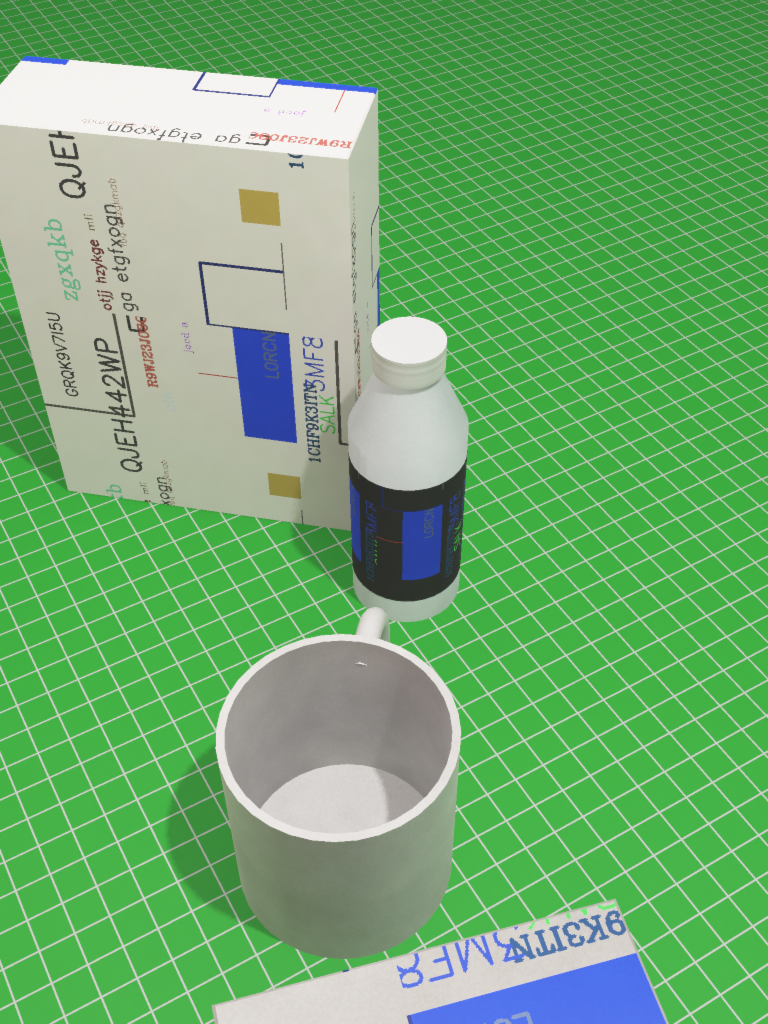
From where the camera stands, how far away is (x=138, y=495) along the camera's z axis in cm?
62.4

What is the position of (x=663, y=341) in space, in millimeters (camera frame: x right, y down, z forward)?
(164, -100, 717)

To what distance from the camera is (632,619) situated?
0.573 meters

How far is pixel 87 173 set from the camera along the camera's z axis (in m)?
0.490

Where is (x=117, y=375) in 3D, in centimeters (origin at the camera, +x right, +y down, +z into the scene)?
(-12.4, -6.3, 56.7)

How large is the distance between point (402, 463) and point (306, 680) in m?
0.097

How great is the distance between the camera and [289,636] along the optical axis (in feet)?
1.859

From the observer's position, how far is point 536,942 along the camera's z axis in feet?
0.937

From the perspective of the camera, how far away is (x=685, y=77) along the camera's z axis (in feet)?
3.097

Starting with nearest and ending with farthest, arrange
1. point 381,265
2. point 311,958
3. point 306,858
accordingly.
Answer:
point 306,858, point 311,958, point 381,265

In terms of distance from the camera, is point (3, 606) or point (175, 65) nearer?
point (3, 606)

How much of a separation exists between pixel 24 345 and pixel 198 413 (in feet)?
0.644

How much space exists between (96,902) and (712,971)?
9.30 inches

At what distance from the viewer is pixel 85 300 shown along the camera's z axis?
53.8 cm

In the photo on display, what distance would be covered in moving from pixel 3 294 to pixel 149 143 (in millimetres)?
313

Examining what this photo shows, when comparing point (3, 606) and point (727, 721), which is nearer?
point (727, 721)

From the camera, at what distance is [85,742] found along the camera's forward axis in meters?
0.527

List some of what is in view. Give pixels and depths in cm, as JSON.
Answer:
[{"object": "bottle", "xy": [407, 475], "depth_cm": 50.3}, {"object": "box", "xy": [195, 279], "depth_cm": 51.8}]
